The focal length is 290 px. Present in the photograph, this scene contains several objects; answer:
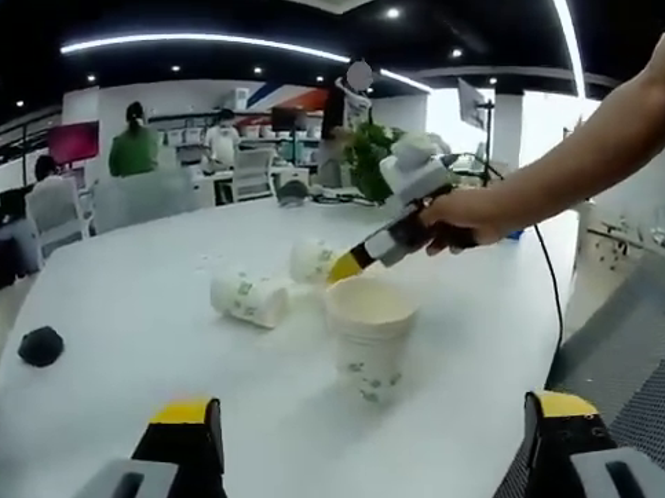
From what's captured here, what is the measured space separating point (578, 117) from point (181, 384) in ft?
10.980

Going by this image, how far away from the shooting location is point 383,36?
3.615 meters

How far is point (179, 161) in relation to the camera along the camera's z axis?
412.4 centimetres

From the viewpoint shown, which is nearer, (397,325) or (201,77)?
(397,325)

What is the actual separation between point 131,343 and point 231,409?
197 millimetres

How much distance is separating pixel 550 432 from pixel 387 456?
0.166m

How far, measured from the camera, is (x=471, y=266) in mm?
539

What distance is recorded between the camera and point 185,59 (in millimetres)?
3498

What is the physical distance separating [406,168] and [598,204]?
17.655 ft

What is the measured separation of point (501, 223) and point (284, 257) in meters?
0.428

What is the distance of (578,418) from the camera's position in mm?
58

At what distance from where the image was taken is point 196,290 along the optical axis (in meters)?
0.454

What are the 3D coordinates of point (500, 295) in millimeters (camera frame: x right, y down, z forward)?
(276, 75, 421)

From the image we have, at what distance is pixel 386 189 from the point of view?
0.872 m

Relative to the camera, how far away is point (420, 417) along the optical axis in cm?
21.7

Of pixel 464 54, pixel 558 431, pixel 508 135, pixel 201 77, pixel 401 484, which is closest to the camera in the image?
pixel 558 431

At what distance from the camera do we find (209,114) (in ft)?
14.354

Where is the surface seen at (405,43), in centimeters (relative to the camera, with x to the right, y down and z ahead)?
(104.9, -338.1, 378.1)

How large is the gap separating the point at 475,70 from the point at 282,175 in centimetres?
398.6

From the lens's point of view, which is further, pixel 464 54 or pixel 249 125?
pixel 249 125

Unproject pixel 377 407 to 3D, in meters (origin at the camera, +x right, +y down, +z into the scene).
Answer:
(0.038, 0.143, 0.233)

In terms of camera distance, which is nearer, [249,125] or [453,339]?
[453,339]

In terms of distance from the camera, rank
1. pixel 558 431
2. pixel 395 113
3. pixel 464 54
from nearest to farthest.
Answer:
pixel 558 431, pixel 464 54, pixel 395 113
